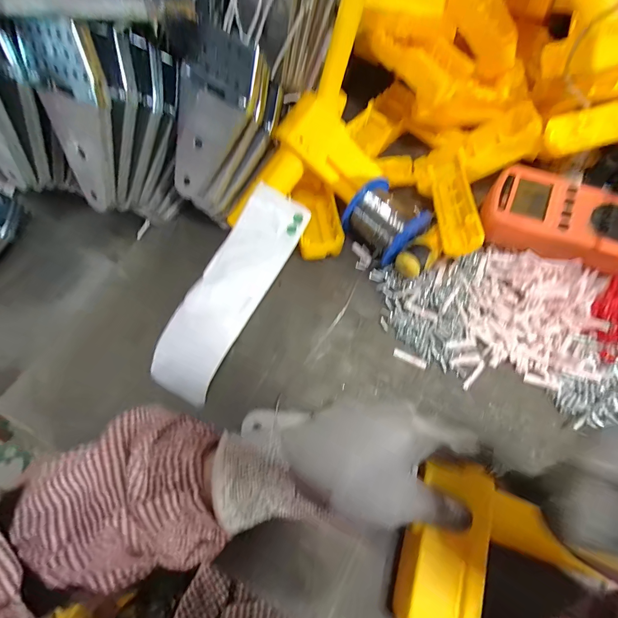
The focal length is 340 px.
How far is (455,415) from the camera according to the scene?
29.9 cm

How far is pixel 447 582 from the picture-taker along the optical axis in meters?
0.214

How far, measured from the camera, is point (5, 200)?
0.383 metres

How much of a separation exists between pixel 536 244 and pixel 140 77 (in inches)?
14.25

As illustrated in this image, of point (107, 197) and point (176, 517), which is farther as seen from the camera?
point (107, 197)

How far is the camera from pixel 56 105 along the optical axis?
26.9 cm

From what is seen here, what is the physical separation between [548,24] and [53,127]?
1.713ft

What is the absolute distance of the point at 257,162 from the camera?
13.56 inches

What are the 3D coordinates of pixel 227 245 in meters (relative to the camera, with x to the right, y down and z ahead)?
(-0.081, -0.062, 0.330)

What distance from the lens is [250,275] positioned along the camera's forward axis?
322mm

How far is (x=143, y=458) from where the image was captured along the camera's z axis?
20.1 centimetres

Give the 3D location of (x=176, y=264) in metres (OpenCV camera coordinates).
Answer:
(-0.162, -0.054, 0.407)

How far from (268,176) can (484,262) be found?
9.09 inches

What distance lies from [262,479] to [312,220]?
26.4 cm

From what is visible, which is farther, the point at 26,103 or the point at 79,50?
the point at 26,103

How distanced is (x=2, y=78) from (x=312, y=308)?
0.304 metres

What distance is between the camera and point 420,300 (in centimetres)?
33.2

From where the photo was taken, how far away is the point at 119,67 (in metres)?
0.252

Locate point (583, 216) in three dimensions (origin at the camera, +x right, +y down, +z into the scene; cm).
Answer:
(23.2, -7.8, 29.0)

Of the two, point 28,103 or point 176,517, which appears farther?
point 28,103

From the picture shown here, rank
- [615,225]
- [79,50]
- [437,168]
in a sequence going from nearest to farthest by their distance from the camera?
1. [79,50]
2. [615,225]
3. [437,168]

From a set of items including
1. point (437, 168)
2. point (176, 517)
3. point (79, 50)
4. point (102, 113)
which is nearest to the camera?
point (176, 517)

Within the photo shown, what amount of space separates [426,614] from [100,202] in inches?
16.12
